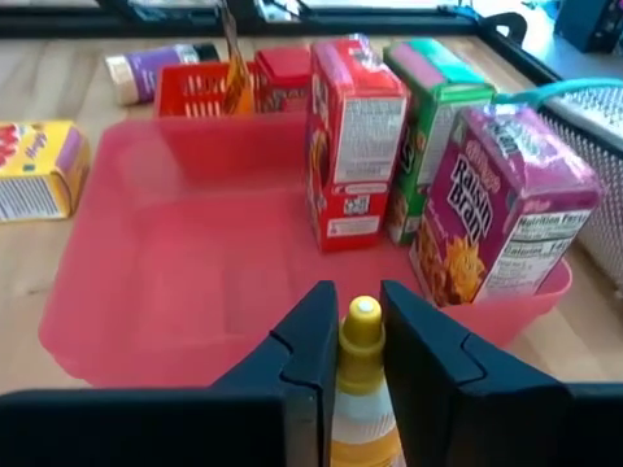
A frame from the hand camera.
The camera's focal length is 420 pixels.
depth of the pink tray at pixel (x=160, y=292)
Report lengths in meters. A rough figure will do. Tell me briefly.
Answer: The depth is 0.27 m.
depth of pixel (x=484, y=230)
Report lengths in meters. A rough figure will do. Tell me briefly.
Answer: The depth is 0.20 m.
depth of pixel (x=532, y=31)
Report lengths in meters. A rough figure will do. Tell me briefly.
Answer: The depth is 3.12 m.
depth of pixel (x=121, y=152)
Report lengths in meters. A rough figure will do. Tell me briefly.
Answer: The depth is 0.29 m.
depth of pixel (x=428, y=167)
Report lengths in meters. A rough figure will do. Tell me briefly.
Answer: The depth is 0.26 m.
depth of pixel (x=393, y=55)
Report lengths in meters. A rough figure will do. Tell me briefly.
Answer: The depth is 0.26 m.
How much distance separates the camera from pixel (x=470, y=59)? Report lengths in meters. A rough figure will do. Tell me briefly.
Answer: Somewhere near 0.58 m.
